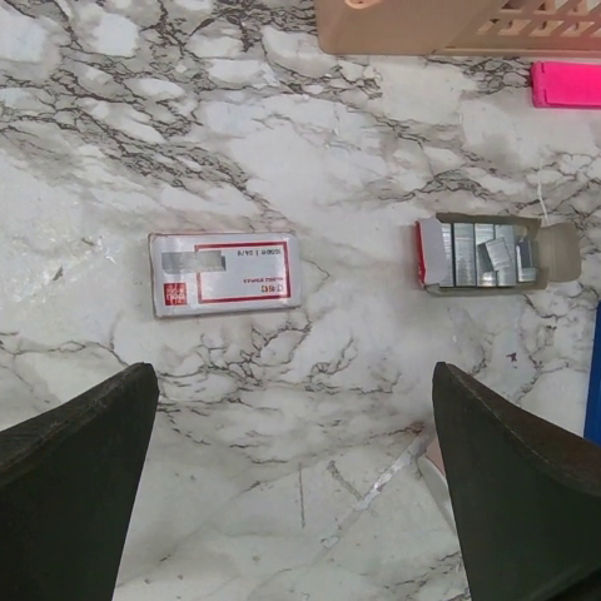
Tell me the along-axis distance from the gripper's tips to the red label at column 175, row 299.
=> 78 mm
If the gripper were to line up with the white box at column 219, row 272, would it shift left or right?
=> left
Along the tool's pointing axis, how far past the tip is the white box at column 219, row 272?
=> 91 mm
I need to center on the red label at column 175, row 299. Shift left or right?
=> left
